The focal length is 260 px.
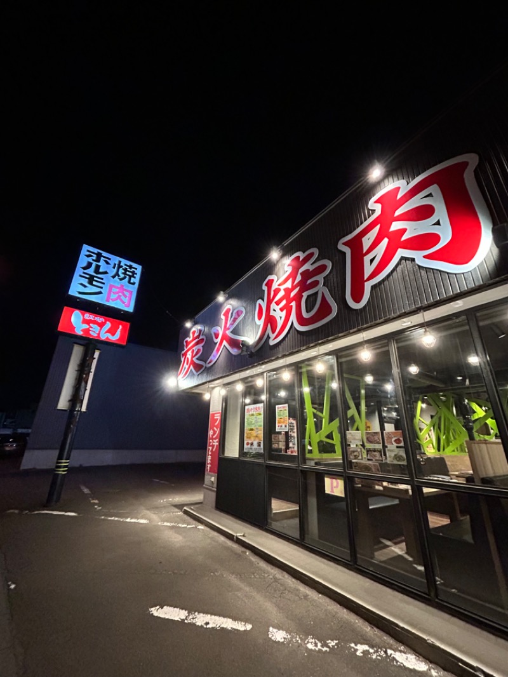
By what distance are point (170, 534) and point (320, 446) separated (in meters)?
4.04

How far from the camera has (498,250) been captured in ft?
10.4

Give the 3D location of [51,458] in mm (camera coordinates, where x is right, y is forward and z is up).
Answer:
(-12771, 16703, -7558)

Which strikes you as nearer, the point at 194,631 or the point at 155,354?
the point at 194,631

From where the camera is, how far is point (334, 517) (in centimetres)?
511

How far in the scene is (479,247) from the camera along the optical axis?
3.34 m

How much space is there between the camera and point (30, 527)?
6.18 metres

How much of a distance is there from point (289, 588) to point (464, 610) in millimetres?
2218

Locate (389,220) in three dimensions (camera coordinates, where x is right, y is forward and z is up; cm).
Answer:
(228, 444, 198)

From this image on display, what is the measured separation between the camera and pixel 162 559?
4836 mm

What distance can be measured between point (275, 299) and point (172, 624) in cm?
574

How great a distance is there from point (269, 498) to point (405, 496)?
325cm

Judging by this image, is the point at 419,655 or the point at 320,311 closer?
the point at 419,655

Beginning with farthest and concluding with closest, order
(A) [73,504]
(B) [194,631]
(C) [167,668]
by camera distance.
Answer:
(A) [73,504], (B) [194,631], (C) [167,668]

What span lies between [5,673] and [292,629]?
2823 mm

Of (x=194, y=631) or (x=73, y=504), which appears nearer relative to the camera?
(x=194, y=631)

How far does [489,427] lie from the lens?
228 inches

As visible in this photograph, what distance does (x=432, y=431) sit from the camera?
6641mm

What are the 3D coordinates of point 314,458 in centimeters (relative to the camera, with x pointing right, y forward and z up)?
(126, 557, -252)

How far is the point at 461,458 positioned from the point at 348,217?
543 cm

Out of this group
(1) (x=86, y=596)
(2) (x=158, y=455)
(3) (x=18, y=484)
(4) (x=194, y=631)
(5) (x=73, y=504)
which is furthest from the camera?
(2) (x=158, y=455)

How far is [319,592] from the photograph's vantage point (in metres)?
3.89

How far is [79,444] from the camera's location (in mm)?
17875
